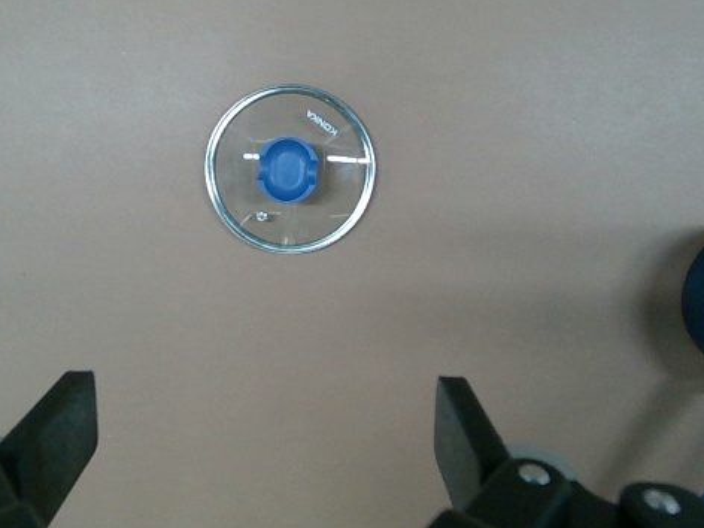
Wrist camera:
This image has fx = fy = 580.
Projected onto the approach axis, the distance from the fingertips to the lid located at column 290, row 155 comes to 38.0 cm.
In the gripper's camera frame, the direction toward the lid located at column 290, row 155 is up.
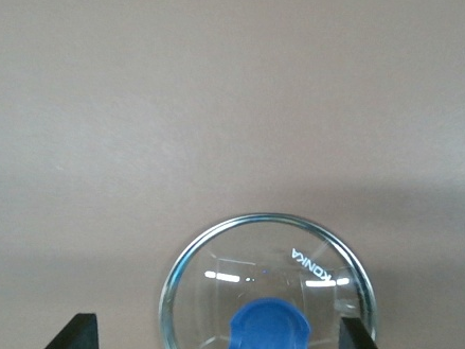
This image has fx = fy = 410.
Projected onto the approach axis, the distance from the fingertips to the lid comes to 11.3 cm.
